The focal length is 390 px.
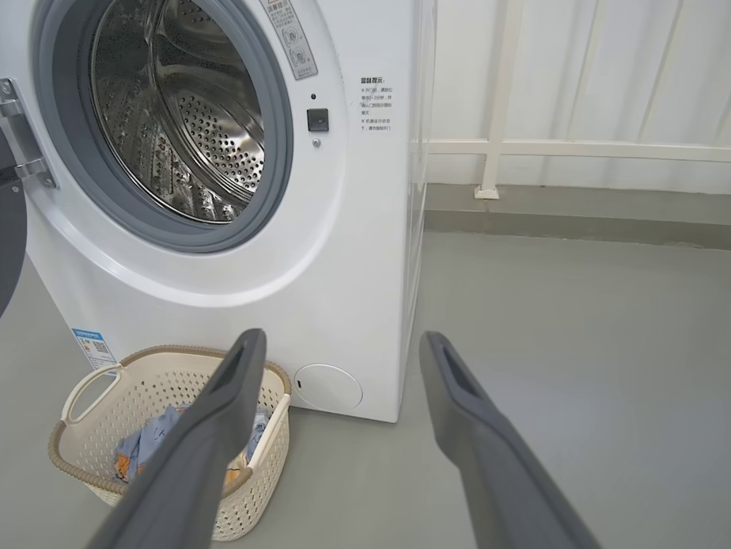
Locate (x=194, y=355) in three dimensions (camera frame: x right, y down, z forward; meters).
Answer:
(-0.259, 0.123, 0.570)

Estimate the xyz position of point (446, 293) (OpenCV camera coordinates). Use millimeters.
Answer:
(184, 44, 919)

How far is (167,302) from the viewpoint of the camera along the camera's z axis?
539 mm

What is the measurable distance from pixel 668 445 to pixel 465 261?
0.567 meters

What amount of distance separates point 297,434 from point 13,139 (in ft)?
1.803

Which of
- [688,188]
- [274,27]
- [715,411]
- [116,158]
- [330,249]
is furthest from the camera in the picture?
[688,188]

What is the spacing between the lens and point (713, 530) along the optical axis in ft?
1.567

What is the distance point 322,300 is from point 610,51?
1.026 meters

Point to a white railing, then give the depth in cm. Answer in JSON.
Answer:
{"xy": [615, 147], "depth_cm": 107.3}

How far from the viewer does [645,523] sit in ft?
1.603

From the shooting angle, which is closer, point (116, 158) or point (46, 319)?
point (116, 158)

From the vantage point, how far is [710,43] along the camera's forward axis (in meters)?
0.956

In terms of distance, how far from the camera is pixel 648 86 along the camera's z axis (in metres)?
1.028

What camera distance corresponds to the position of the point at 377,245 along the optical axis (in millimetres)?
425

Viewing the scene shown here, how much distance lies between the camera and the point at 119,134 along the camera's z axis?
20.11 inches

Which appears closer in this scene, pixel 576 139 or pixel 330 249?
pixel 330 249

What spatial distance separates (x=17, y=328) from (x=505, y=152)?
131.6 centimetres

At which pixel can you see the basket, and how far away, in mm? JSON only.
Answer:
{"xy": [93, 444], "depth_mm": 488}

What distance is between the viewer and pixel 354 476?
53.9 centimetres
